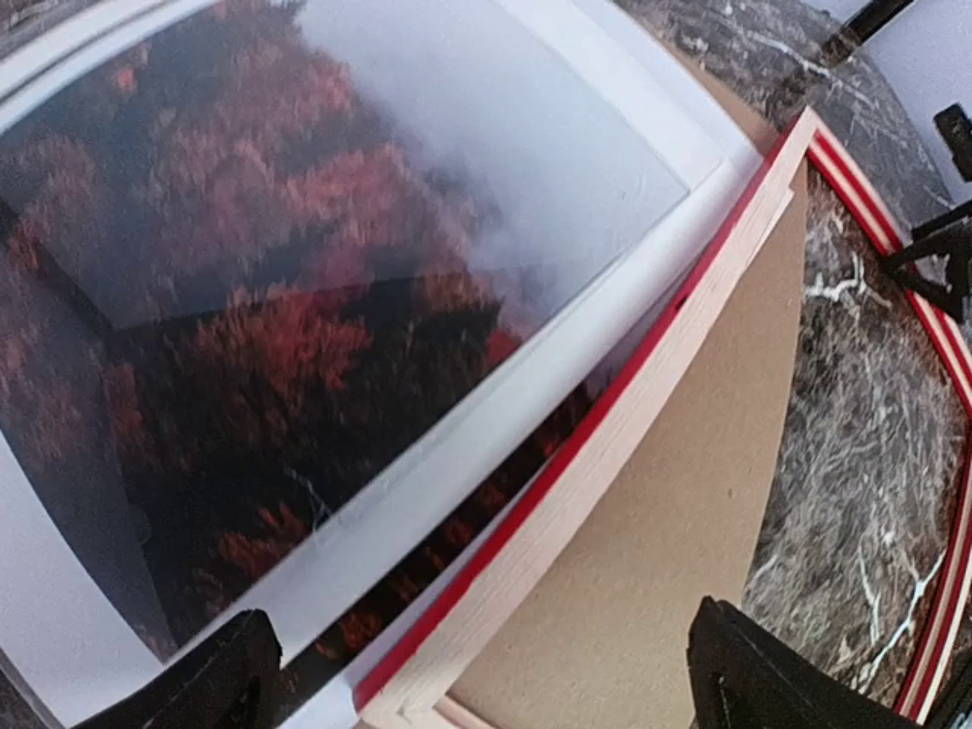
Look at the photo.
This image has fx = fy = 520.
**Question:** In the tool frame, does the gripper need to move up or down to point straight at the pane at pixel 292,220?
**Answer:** up

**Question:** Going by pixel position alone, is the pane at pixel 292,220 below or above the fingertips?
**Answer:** above

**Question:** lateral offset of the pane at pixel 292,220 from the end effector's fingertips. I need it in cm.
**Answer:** left by 7.0 centimeters

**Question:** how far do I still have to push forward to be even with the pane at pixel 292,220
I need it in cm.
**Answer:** around 12.2 centimeters

